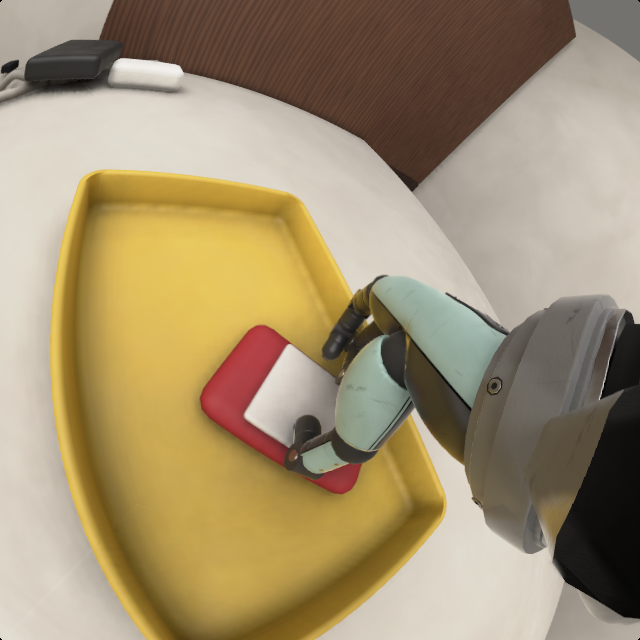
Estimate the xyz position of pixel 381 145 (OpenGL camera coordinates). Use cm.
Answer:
(27.4, 77.7, -101.7)

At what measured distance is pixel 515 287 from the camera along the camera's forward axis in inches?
42.80

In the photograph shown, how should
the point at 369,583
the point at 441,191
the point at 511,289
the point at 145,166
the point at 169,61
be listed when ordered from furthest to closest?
the point at 441,191
the point at 511,289
the point at 169,61
the point at 145,166
the point at 369,583

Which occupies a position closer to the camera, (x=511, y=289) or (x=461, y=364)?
(x=461, y=364)

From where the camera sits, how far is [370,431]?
94 mm

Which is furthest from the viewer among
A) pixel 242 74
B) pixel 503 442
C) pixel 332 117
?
pixel 332 117

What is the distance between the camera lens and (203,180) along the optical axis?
0.666ft

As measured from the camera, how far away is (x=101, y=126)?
8.49 inches

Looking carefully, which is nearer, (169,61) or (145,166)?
(145,166)

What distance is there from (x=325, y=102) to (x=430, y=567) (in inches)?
45.72

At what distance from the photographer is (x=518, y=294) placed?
1079 mm

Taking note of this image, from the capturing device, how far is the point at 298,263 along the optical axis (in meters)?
0.268

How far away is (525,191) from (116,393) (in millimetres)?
1563

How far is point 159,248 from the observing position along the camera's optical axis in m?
0.184

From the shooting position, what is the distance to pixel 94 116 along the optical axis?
215 millimetres

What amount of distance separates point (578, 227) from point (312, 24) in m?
1.330

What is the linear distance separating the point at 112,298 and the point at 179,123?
0.350m

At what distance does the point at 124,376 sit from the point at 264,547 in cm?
13.1

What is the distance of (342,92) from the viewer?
0.721 meters

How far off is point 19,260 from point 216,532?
0.236 metres

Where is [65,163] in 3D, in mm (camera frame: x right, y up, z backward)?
(-274, 169, -164)

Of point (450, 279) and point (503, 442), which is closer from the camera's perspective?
point (503, 442)

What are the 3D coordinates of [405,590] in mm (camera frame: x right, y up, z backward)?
(75, -236, -144)
